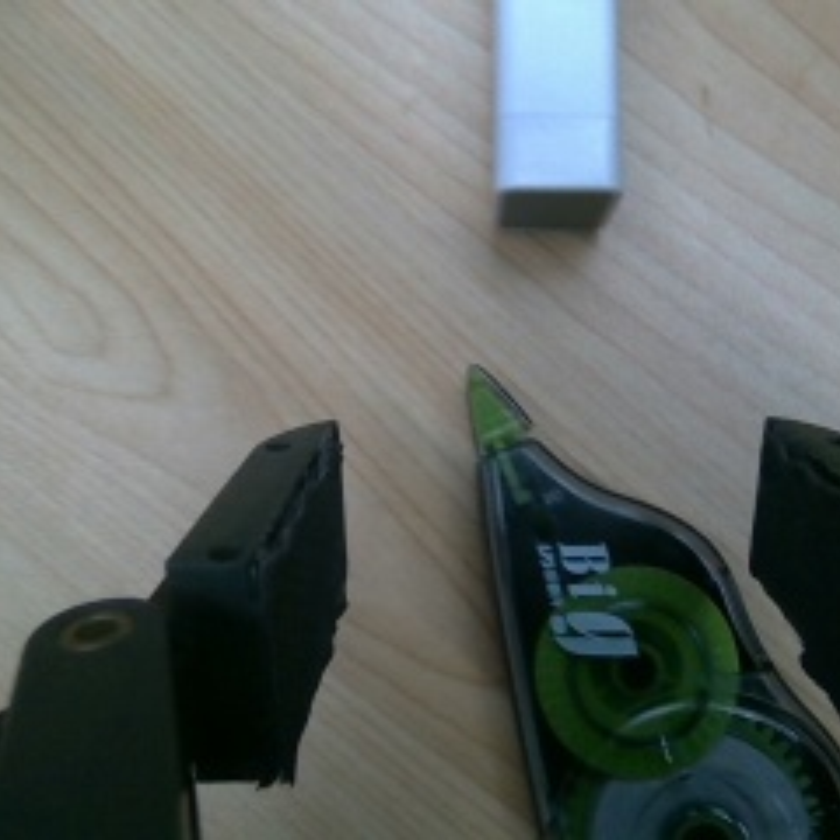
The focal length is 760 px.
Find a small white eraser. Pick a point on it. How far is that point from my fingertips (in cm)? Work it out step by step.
Where the fingertips would meet: pixel (545, 464), depth ≈ 11.2 cm
Small white eraser: pixel (551, 117), depth ≈ 11.6 cm
Ahead = object depth − fingertip depth = 11.6 − 11.2 = 0.4 cm
Right of the fingertips ≈ 0.1 cm
Down from the fingertips ≈ -5.3 cm
Total distance = √(ahead² + right² + down²) = √(0.4² + 0.1² + (-5.3)²) = 5.3 cm
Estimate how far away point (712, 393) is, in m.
0.132
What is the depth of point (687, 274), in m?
0.135
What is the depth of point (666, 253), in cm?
13.5
